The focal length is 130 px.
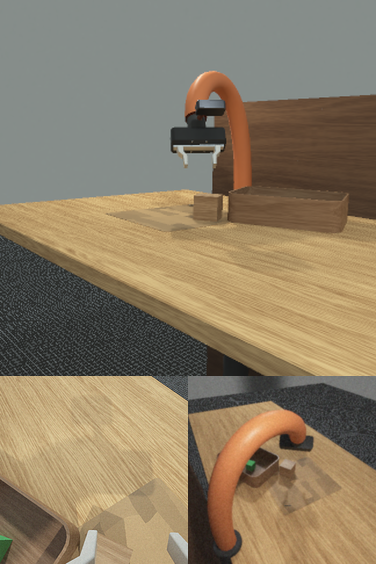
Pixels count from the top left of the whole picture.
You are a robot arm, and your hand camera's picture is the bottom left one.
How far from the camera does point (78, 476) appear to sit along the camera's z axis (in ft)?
0.968

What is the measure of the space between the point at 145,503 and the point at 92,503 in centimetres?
10.5

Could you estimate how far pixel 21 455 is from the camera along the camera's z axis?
1.106 feet

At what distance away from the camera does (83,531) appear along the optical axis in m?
0.238

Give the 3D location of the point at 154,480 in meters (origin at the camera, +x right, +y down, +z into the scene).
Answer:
(0.131, 0.024, 0.270)

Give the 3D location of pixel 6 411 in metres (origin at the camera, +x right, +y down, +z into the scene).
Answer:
(-0.254, -0.168, 0.419)

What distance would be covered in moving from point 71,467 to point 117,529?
16.7 cm

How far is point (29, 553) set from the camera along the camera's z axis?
0.228m

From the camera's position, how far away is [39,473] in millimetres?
308

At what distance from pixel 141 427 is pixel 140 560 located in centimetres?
30.3

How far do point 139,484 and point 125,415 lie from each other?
8.21 inches

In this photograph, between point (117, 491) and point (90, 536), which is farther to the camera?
point (117, 491)

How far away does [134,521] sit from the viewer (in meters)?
0.236

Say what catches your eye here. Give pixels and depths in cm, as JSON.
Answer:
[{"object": "cube", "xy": [110, 562], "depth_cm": 16.1}]

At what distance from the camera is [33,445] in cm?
34.9

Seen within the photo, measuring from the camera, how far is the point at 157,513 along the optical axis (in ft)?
0.782
